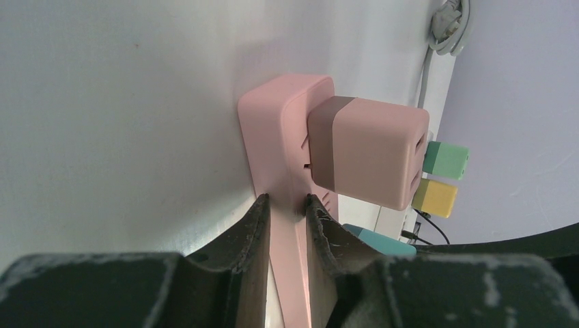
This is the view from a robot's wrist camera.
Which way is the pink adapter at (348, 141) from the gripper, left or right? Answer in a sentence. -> To grasp the pink adapter at (348, 141), the jaws have to slide right.
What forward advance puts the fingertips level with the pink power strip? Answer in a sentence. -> Moving straight along its axis, the tool tip reaches the level of the pink power strip after 11 millimeters.
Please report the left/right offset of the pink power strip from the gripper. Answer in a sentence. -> The lateral offset of the pink power strip from the gripper fingertips is 5 millimeters to the left.
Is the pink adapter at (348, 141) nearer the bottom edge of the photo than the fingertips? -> No.
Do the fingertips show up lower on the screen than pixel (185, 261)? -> No.
